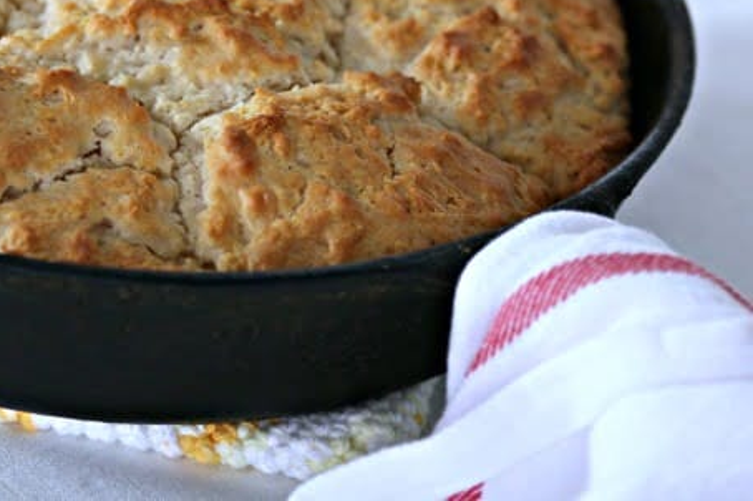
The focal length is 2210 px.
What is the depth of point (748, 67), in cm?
70.8
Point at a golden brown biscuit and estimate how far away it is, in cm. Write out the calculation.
Pixel: (339, 179)
Endpoints: (179, 179), (534, 179)
Apparent span = 534 - 179 = 355 px
True span: about 8.5 cm
Distance = focal length * true span / apparent span = 2210 * 8.5 / 355 = 52.9 cm
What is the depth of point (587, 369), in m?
0.475
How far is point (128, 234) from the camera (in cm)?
51.1
